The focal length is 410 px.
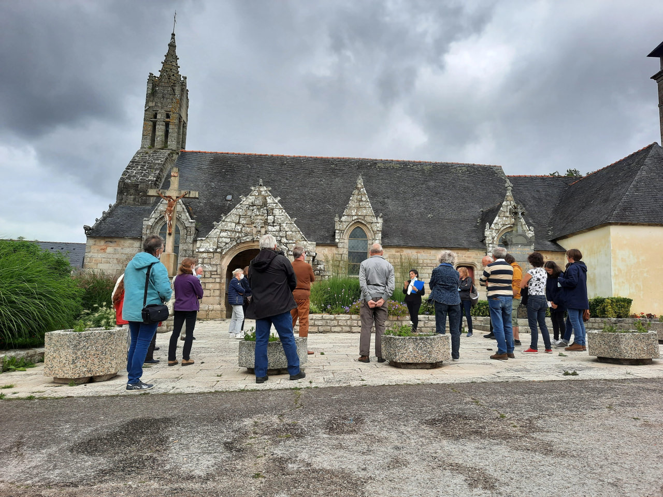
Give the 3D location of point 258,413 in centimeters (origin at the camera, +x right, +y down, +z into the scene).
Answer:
(-64, 145, 363)

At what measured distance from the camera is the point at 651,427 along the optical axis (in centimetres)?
315

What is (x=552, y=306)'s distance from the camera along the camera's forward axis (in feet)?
25.7

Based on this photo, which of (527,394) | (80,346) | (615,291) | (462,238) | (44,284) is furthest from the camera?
(462,238)

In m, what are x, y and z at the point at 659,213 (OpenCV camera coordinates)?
(12.73, -1.38, 16.05)

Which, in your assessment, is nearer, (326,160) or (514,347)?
(514,347)

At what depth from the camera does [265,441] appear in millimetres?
2943

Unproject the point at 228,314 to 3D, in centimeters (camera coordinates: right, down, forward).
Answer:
(-434, 279, 1745)

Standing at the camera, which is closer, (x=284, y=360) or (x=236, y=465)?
(x=236, y=465)

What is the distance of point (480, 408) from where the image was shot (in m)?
3.72

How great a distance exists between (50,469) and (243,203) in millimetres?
13180

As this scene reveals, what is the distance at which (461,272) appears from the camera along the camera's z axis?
33.1ft

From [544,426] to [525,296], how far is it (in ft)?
16.3

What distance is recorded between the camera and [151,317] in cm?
450

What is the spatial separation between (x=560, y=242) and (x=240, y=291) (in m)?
16.0

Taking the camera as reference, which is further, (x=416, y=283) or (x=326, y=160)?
(x=326, y=160)

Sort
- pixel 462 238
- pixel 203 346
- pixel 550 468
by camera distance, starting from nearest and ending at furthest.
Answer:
pixel 550 468
pixel 203 346
pixel 462 238

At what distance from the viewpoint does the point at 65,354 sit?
494 centimetres

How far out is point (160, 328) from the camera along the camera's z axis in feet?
34.7

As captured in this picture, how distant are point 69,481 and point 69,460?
1.13 feet

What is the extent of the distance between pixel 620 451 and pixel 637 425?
2.37 feet

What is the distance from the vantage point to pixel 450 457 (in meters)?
2.62

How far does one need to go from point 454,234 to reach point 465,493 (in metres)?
17.7
